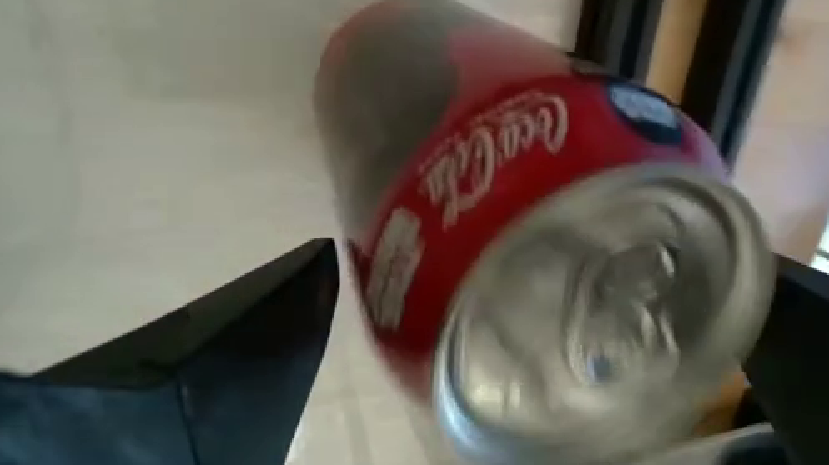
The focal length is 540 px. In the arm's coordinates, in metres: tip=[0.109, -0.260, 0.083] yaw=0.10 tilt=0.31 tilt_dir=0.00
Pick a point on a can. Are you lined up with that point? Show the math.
Can: at (559, 250)
Going straight down, the gripper lands at: (529, 268)
Error right in the image ~ -0.011 m (as if seen from straight overhead; perspective puts the point's pixel right of the landing spot)
Error up in the image ~ 0.023 m
Image right, in the arm's axes = (cos(yaw), sin(yaw)) = (cos(0.10), sin(0.10)) = (0.995, 0.100)
Image up, in the arm's axes = (-sin(yaw), cos(yaw)) = (-0.100, 0.995)
Move = error right * image right + error up * image up = -0.011 * (0.995, 0.100) + 0.023 * (-0.100, 0.995) = (-0.013, 0.022) m
Goal = tip + move = (0.109, -0.260) + (-0.013, 0.022) = (0.096, -0.238) m
Length of the move = sqrt((-0.013)**2 + 0.022**2) = 0.026 m
Lined up (within 0.02 m)? 0.026 >= 0.02, so no
